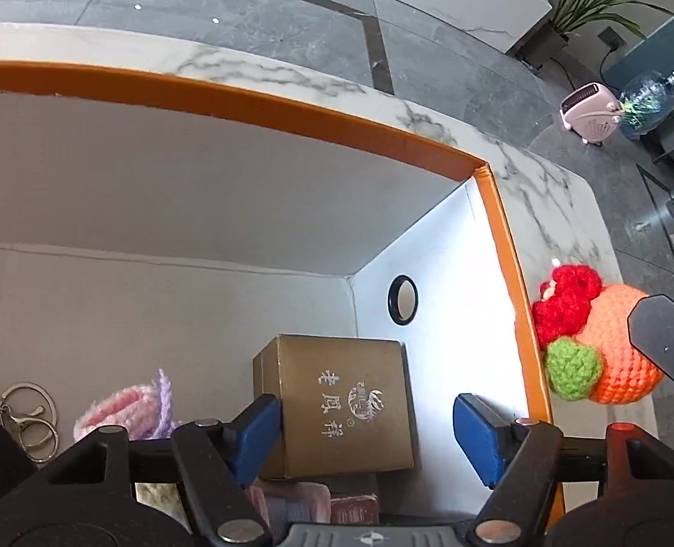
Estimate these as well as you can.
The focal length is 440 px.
Operator: Say the depth of pixel <286, 36>.
Robot: 98.5 centimetres
Operator: When you look at this photo, can you tell me which of the two, pixel <554, 20> or pixel <570, 321>, is positioned farther away from the camera that took it?
Robot: pixel <554, 20>
Operator: how far is it pixel <286, 36> to pixel <570, 321>
Robot: 106.6 centimetres
Operator: Say the depth of pixel <307, 301>.
Robot: 23.2 centimetres
Operator: From the viewpoint of this shot, is pixel <19, 311> under 10 centimetres away?
Robot: no
Operator: In terms of distance to the camera, which is greater: pixel <483, 86> or pixel <185, 35>?
Robot: pixel <483, 86>
Operator: How far are pixel <185, 35> and pixel <483, 86> from each other?
Robot: 96.6 centimetres
